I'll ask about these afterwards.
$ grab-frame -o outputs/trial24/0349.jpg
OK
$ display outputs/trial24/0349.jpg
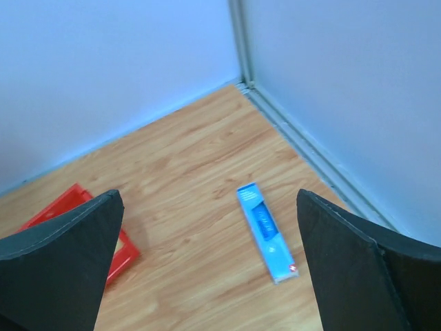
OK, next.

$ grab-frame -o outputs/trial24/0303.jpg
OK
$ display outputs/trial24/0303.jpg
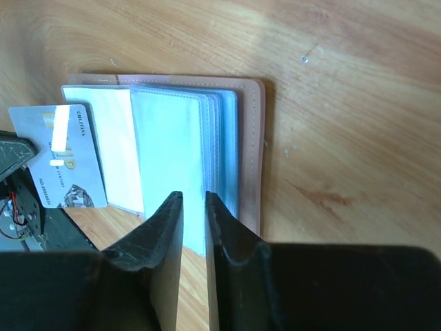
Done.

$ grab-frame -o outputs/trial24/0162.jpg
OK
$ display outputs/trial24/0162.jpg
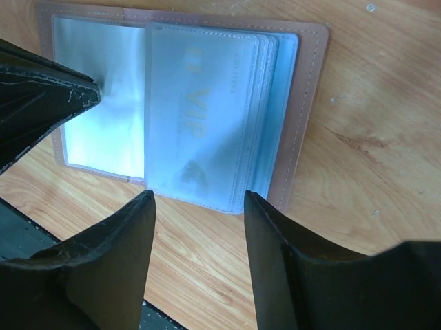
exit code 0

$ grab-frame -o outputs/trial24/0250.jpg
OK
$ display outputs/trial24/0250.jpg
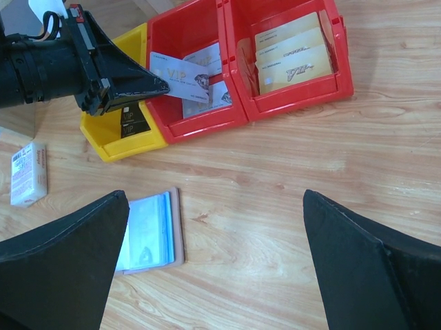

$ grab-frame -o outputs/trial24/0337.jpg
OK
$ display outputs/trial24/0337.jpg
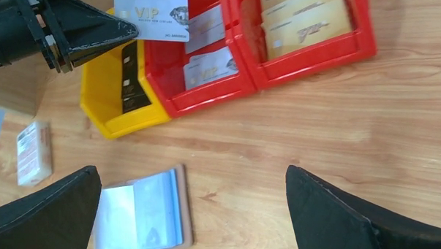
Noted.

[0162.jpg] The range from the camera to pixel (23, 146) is 140 millimeters.
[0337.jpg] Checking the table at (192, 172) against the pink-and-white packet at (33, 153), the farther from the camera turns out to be the pink-and-white packet.
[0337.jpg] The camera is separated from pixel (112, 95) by 475 millimeters.
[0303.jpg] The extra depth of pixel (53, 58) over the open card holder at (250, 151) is 87 millimeters.
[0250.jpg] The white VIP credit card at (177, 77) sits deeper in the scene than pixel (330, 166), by 57 millimeters.
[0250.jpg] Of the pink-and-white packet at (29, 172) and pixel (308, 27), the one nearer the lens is pixel (308, 27).
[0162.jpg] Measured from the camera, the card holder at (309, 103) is 147 millimeters away.
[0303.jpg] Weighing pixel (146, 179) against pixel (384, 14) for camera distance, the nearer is pixel (384, 14).
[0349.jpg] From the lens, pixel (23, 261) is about 71 millimeters away.
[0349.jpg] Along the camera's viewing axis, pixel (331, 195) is 510 millimeters out.
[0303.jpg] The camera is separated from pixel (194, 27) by 143 millimeters.
